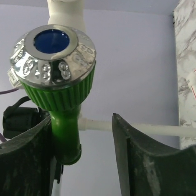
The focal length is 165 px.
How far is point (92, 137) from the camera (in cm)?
63.1
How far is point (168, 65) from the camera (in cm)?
70.4
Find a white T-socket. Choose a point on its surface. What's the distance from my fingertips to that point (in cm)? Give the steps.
Where the fingertips would meet: pixel (86, 118), depth ≈ 14.9 cm
White T-socket: pixel (64, 10), depth ≈ 13.9 cm
Ahead = object depth - fingertip depth = 13.9 - 14.9 = -1.0 cm
Right of the fingertips ≈ -1.8 cm
Down from the fingertips ≈ -9.4 cm
Distance = √(ahead² + right² + down²) = √((-1.0)² + (-1.8)² + (-9.4)²) = 9.6 cm
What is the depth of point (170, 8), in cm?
71.8
